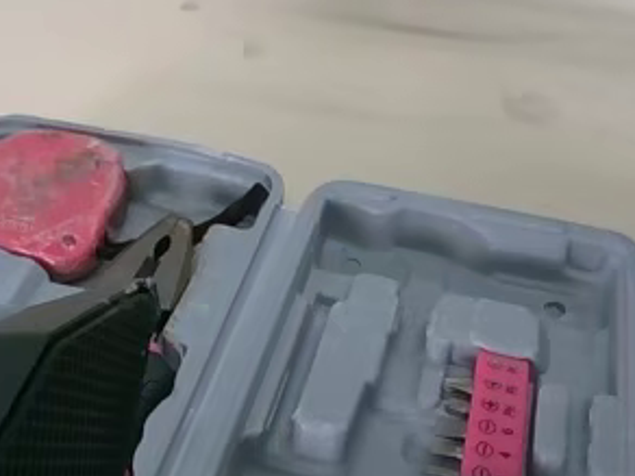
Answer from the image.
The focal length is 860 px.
Operator: What's nearer the camera in this picture, pixel column 164, row 179 or pixel column 22, row 353? Reply in plain English.
Robot: Of pixel column 164, row 179 and pixel column 22, row 353, the camera is closer to pixel column 22, row 353.
Operator: What's the camera's distance to pixel column 603, row 203? Reply in plain English.
Robot: In camera coordinates, pixel column 603, row 203 has a depth of 326 millimetres.
Operator: Give the depth of pixel column 540, row 453 relative to the camera. Reply in plain English.
Robot: The distance between the lens and pixel column 540, row 453 is 229 millimetres.
Operator: please estimate depth for pixel column 451, row 20
Reply in plain English.
Robot: Pixel column 451, row 20 has a depth from the camera of 423 millimetres.
Operator: Hey, which is nearer the camera, pixel column 103, row 392 or pixel column 244, row 348? Reply in plain English.
Robot: Comparing how far pixel column 103, row 392 and pixel column 244, row 348 are from the camera, the nearer is pixel column 103, row 392.
Operator: What is the Euclidean distance between pixel column 540, row 453 and pixel column 22, row 353? Reply in plain English.
Robot: Going straight from pixel column 540, row 453 to pixel column 22, row 353 covers 184 millimetres.
